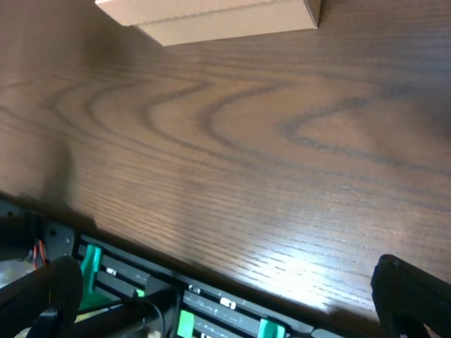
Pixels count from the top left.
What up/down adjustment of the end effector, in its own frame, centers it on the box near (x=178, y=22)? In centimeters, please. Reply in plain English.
It's 7.8 centimetres up in the gripper's frame.
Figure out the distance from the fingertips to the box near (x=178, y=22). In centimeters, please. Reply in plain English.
About 28.4 centimetres from the box.
